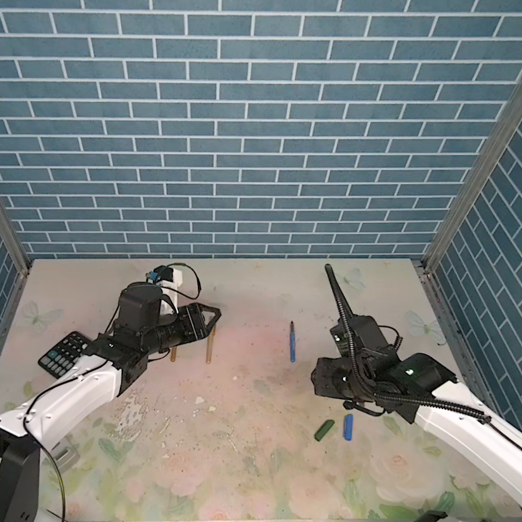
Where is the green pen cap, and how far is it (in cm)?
(327, 426), 91.9 cm
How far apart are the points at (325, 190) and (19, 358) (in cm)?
87.1
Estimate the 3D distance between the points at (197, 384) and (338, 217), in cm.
58.7
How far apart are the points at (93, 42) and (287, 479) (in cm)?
93.8
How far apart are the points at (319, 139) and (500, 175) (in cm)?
42.7
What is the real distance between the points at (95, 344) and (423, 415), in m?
0.458
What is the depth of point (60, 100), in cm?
90.9
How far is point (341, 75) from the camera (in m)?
0.870
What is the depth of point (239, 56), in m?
0.841
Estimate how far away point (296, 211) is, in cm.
113.7
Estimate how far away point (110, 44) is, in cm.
82.1
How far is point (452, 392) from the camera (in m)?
0.527
